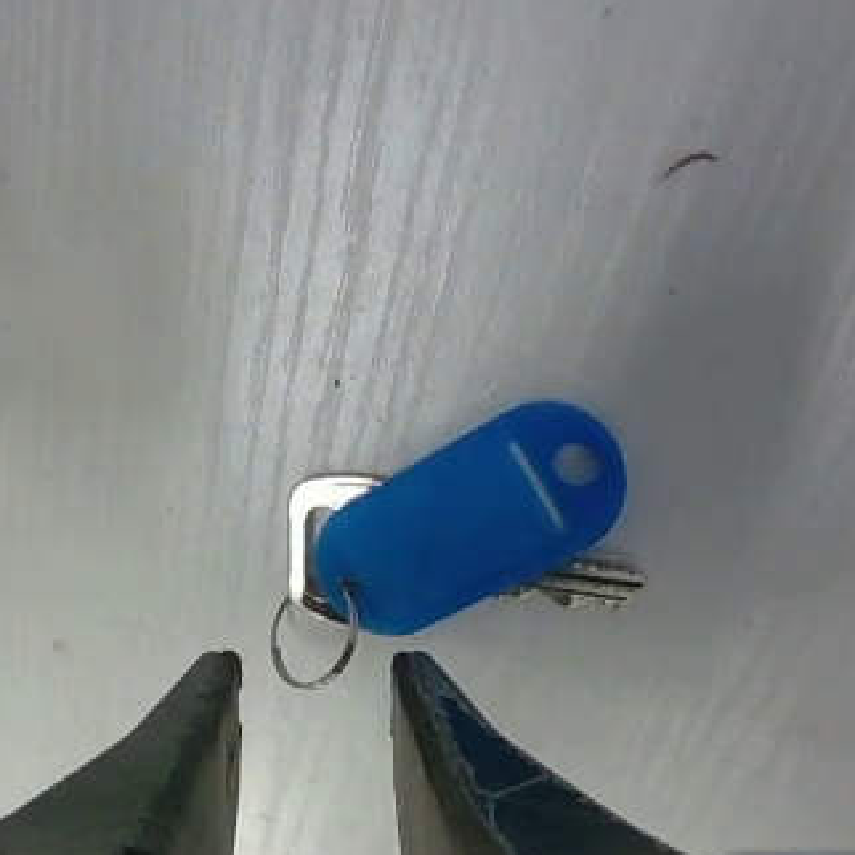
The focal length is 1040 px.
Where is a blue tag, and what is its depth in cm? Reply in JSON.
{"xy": [521, 495], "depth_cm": 14.1}
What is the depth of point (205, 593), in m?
0.172
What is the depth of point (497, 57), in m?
0.125
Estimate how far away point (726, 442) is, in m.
0.134
